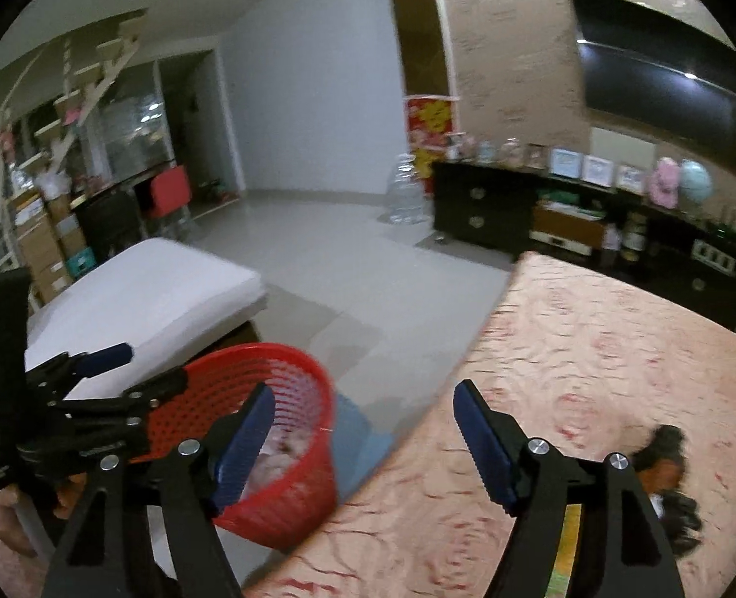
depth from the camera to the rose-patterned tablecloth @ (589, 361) The rose-patterned tablecloth @ (589, 361) has a depth from the camera of 309 mm.
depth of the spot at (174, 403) The spot at (174, 403) has a depth from the camera of 274 mm.
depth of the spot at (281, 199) The spot at (281, 199) has a depth from the camera of 2884 mm.
